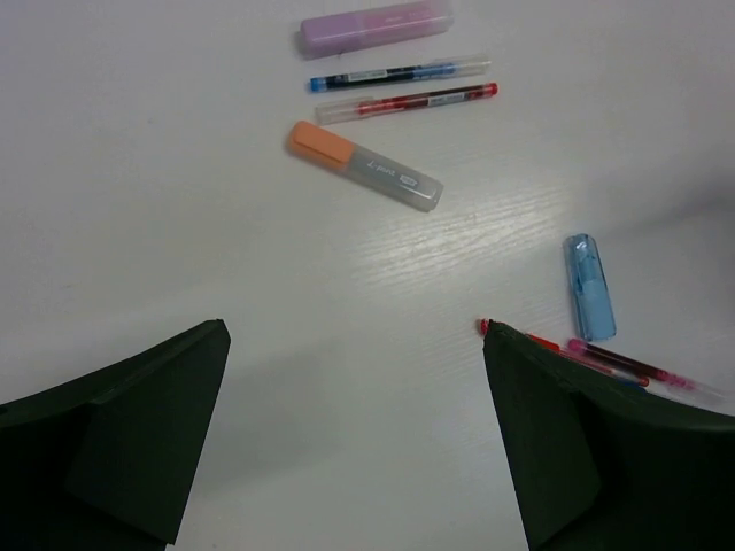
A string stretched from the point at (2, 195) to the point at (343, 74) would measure 25 centimetres.
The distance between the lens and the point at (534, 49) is 36 centimetres.
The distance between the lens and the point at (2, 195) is 30 centimetres.
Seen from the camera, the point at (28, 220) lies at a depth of 30 centimetres.
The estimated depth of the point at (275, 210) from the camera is 33 centimetres.
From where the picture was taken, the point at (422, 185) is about 33 centimetres away.
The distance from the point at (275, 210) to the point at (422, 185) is 11 centimetres.
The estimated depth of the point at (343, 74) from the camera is 34 centimetres.
